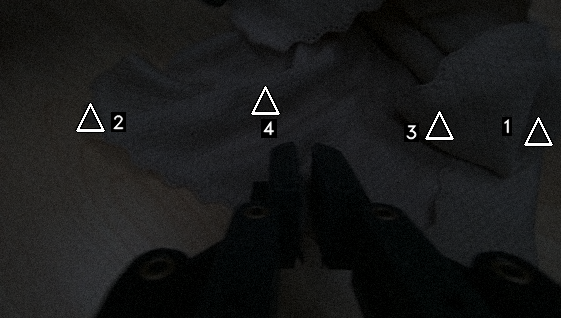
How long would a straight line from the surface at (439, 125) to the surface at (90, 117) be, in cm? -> 12.7 centimetres
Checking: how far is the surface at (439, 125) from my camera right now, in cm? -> 9.5 centimetres
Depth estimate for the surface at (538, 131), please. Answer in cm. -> 9.3 centimetres
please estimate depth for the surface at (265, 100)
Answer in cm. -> 10.1 centimetres
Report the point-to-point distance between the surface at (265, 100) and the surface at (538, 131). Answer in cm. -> 9.1 centimetres
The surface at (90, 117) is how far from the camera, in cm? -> 11.0 centimetres
